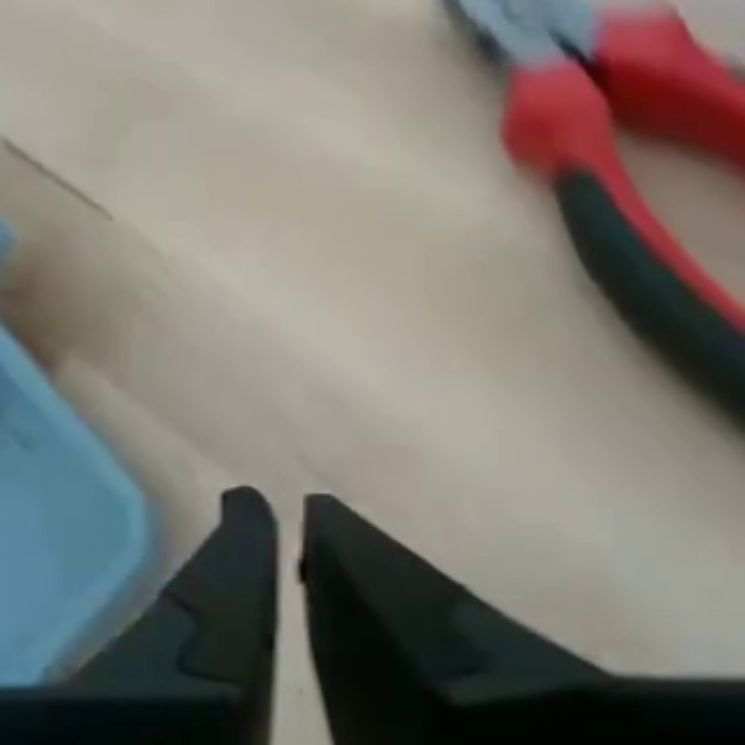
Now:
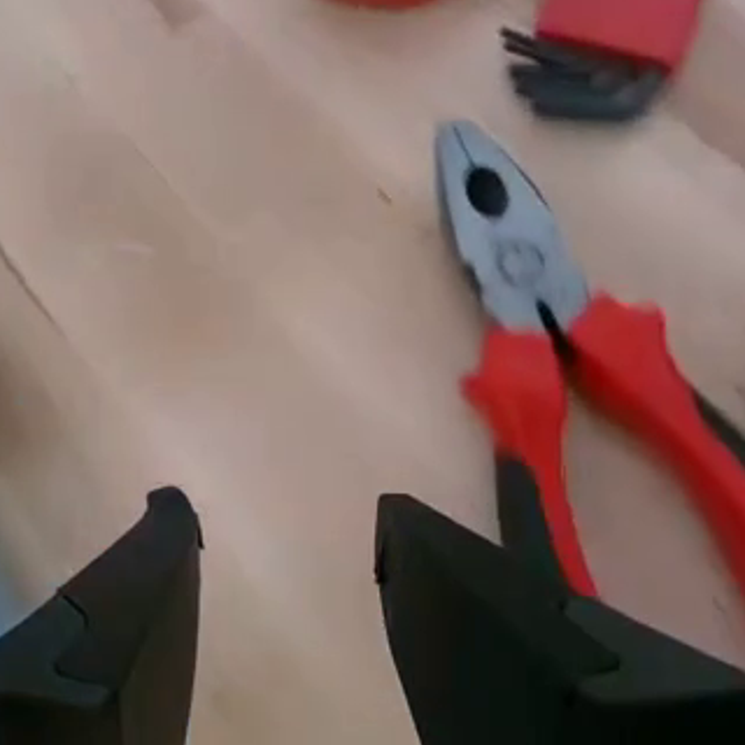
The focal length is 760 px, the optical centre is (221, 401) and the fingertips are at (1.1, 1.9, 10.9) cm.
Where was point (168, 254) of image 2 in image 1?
[198, 125]
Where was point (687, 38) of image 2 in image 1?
out of view
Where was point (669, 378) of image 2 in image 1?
[702, 54]
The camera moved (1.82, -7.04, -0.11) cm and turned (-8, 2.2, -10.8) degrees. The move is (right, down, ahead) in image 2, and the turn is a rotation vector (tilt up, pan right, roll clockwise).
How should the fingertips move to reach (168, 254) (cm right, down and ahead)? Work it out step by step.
In image 1: (198, 125)
Lens distortion: small
Without the rotation = (198, 125) rotated by (8, -2.2, 10.8) degrees = (232, -4)
Disparity in y = -4 - 254 = -258 px
Pixels from centre = -4 - 401 = -405 px
Depth = (focal length × move down - pixels from centre × move ahead) / disparity = (760 × (-7.04) - (-405) × (-0.11)) / (-258) = (-5350.4 - 44.55) / (-258) = -5394.95 / (-258) = 20.9 cm
Right of the camera = (x - centre x) × depth / focal length = (168 - 221) × 20.9 / 760 = -1.5 cm
Down from the camera = (y - centre y) × depth / focal length = (254 - 401) × 20.9 / 760 = -4.0 cm
Offset = (right, down, depth) - fingertips = (-1.5, -4.0, 20.9) - (1.1, 1.9, 10.9) = (-2.6, -5.9, 10.0) cm
Between the fingers? no
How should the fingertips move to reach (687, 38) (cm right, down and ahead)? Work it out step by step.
In image 1: out of view, so can't triangulate
Depth ≈ 18.0 cm
Right of the camera ≈ 11.2 cm
Down from the camera ≈ -8.7 cm
Offset = (right, down, depth) - fingertips = (11.2, -8.7, 18.0) - (1.1, 1.9, 10.9) = (10.1, -10.6, 7.1) cm
Between the fingers? no
